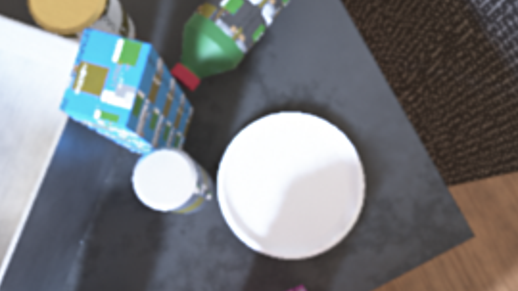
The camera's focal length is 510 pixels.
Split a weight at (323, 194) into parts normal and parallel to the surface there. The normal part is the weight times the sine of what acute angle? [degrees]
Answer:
90°
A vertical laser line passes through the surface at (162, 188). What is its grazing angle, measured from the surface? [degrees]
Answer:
90°
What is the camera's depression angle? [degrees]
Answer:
81°
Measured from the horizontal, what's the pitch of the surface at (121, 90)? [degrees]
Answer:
0°
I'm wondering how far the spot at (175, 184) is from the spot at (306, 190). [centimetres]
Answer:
18 cm
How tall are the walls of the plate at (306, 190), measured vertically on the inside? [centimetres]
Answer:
1 cm
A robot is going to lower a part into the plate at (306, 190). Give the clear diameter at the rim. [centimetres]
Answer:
15 cm
